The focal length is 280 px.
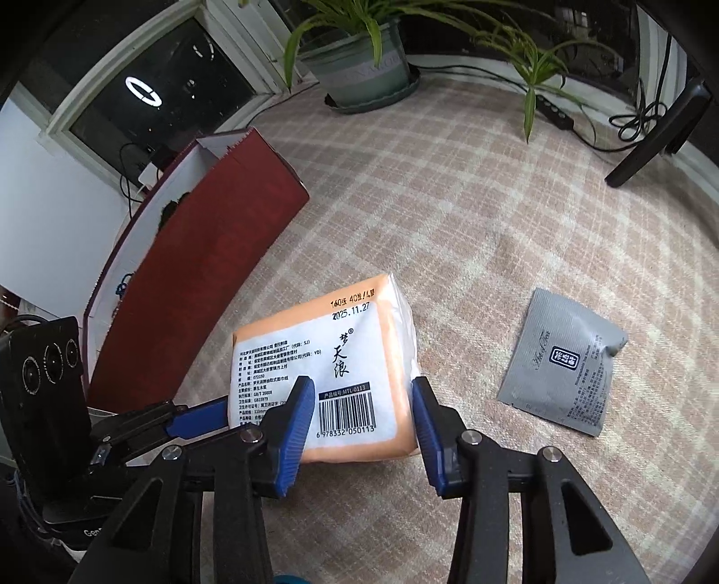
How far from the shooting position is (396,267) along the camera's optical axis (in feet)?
0.656

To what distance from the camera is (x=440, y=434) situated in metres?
0.077

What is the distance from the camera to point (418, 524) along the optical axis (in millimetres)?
130

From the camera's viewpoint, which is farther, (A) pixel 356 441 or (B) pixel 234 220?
(B) pixel 234 220

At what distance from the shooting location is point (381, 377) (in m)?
0.111

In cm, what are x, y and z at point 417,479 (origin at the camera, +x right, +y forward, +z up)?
(3.4, 14.3, -10.0)

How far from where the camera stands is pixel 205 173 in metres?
0.314

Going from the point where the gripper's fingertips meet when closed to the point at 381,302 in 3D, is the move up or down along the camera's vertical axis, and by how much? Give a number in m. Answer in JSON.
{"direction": "up", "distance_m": 0.041}

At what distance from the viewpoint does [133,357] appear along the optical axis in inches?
7.49

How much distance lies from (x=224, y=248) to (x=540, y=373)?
260 millimetres

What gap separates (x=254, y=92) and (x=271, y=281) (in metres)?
0.592

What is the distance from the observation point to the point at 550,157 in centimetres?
18.2

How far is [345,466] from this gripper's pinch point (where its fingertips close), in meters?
0.072

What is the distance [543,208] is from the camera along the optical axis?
0.171 m

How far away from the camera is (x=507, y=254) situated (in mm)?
171

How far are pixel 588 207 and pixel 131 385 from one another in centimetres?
43.9

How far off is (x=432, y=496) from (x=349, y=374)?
0.097 metres

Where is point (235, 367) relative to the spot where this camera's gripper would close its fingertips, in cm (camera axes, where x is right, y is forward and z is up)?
(-7.4, 1.8, 0.4)

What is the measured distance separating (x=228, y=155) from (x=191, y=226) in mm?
65

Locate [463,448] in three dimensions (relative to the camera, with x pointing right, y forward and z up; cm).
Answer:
(3.0, 7.1, -4.0)

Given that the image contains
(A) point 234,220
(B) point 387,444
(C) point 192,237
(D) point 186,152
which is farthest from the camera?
(D) point 186,152

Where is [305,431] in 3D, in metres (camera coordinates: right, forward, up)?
(-0.021, 0.099, -0.046)

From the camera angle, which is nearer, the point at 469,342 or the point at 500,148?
the point at 469,342

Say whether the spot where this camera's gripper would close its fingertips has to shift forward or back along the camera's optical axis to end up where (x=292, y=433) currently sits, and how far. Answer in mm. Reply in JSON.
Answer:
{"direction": "back", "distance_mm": 48}

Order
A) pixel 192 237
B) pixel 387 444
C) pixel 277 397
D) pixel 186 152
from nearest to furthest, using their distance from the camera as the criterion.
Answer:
1. pixel 387 444
2. pixel 277 397
3. pixel 192 237
4. pixel 186 152

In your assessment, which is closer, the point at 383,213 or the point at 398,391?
the point at 398,391

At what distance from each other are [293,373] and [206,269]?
0.502ft
